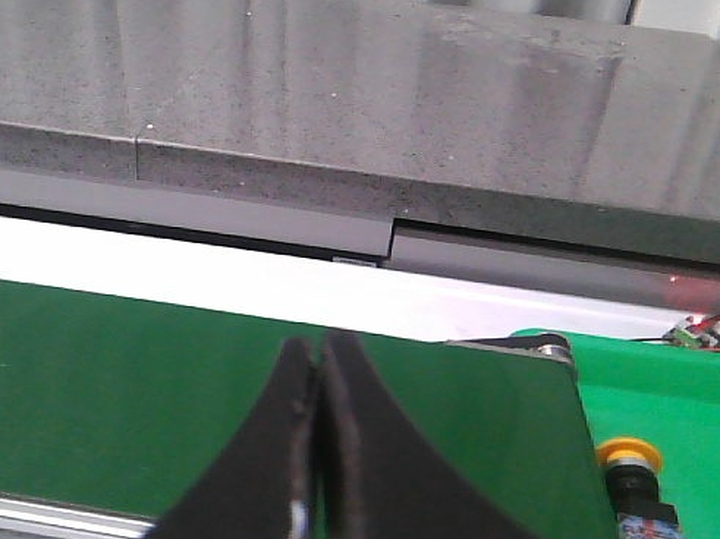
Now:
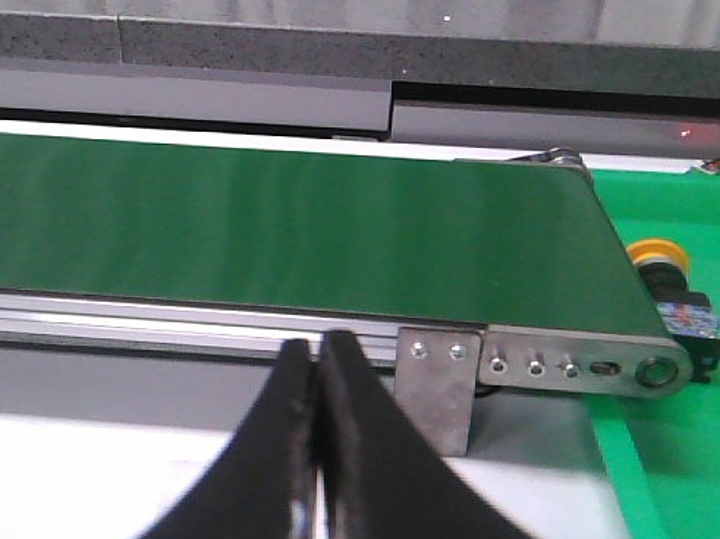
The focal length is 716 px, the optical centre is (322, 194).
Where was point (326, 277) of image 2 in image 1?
hidden
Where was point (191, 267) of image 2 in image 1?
[188, 475]
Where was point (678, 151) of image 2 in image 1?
[666, 301]
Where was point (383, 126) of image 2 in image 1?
[383, 252]
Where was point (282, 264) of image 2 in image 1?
hidden
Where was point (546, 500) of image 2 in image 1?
out of view
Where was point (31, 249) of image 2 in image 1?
[39, 442]
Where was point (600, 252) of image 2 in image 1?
[576, 477]
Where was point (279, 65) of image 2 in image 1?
[286, 194]
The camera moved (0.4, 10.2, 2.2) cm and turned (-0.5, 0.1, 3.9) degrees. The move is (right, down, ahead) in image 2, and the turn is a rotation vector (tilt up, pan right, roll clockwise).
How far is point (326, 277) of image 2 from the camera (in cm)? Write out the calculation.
Same point in image 1: hidden, so can't triangulate
Depth by eye ≈ 31.6 cm
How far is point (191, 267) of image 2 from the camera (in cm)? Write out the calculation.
Same point in image 1: (188, 475)
Lens distortion: small
Corrected for the turn = (188, 475) rotated by (0.5, -0.1, -3.9) degrees = (206, 476)
Disparity in y = 476 − 267 = 209 px
Pixels from centre = 476 − 194 = 282 px
Depth = (focal length × move down − pixels from centre × move ahead) / disparity = (716 × 10.2 − 282 × 2.2) / 209 = (7303.2 − 620.4) / 209 = 6682.8 / 209 = 32.0 cm
